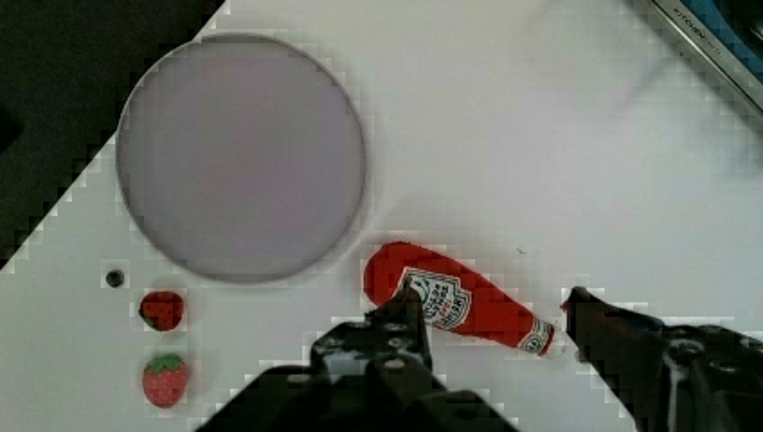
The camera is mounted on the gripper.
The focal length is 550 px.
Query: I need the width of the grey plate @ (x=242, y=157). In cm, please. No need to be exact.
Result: around 24 cm
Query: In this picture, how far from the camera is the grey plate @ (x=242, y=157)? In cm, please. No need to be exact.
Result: around 54 cm
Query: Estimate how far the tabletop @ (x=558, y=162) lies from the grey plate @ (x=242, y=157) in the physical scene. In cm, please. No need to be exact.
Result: around 32 cm
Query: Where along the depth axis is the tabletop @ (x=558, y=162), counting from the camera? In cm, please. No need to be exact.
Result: around 57 cm
